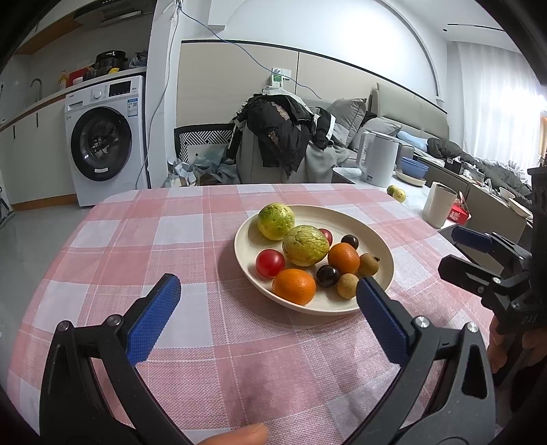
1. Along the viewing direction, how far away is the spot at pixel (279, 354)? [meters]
0.148m
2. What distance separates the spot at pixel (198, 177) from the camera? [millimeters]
1375mm
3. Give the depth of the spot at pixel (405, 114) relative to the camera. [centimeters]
189.7cm
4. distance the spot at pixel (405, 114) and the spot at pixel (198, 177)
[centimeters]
236.0cm
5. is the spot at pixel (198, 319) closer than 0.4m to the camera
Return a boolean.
True
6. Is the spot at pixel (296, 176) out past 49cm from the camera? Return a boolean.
True
